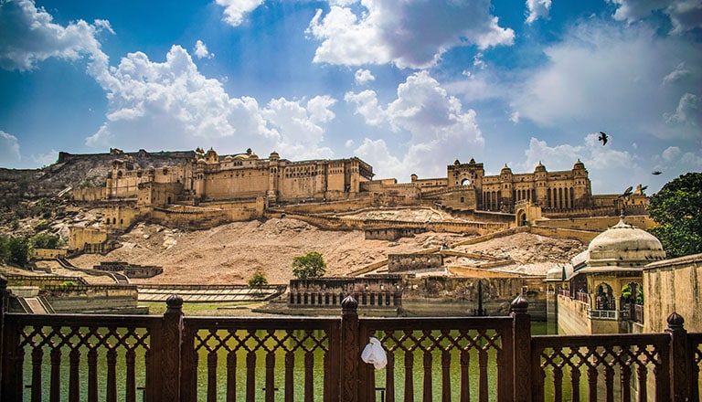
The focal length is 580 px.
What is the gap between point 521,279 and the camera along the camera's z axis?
37344mm

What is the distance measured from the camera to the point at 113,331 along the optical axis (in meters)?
6.60

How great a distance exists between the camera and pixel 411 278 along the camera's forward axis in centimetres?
3916

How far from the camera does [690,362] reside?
6625 millimetres

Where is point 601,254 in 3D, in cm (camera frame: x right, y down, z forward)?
(843, 180, 1934)

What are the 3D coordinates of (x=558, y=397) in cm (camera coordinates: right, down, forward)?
(239, 226, 661)

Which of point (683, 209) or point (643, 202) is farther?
point (643, 202)

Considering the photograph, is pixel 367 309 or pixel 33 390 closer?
pixel 33 390

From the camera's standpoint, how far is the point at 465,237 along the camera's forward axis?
56000 millimetres

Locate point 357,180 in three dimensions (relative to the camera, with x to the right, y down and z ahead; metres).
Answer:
(0.91, -2.73, 76.44)

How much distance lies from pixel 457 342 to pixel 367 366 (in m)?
1.03

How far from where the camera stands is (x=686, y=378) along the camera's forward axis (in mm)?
6605

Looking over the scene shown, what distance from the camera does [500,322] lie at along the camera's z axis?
253 inches

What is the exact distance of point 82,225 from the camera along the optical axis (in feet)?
257

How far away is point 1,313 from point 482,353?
5619 mm

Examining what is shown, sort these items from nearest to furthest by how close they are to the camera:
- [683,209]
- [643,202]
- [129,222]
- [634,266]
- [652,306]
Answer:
[652,306], [634,266], [683,209], [643,202], [129,222]

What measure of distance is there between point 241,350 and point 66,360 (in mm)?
6136

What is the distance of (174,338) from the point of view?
6441 millimetres

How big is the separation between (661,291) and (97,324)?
10.5 m

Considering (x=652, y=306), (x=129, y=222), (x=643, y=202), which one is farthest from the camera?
(x=129, y=222)

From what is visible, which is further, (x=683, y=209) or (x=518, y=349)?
(x=683, y=209)

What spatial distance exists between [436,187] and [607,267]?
179ft

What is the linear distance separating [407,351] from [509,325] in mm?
1188
